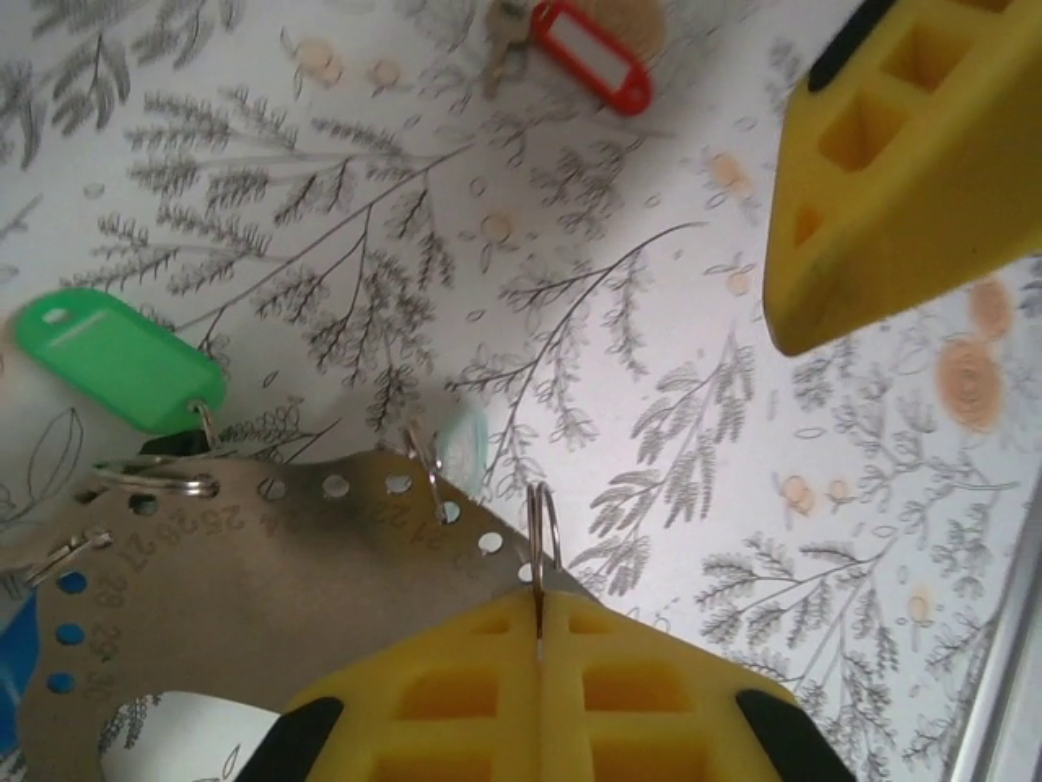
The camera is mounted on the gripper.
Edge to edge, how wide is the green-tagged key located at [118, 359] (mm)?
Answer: around 21 millimetres
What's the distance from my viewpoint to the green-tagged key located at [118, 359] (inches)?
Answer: around 5.5 inches
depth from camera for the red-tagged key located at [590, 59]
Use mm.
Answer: around 209 millimetres
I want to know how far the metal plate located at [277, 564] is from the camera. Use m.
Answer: around 0.113 metres
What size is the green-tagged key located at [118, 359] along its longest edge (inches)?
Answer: around 1.7 inches
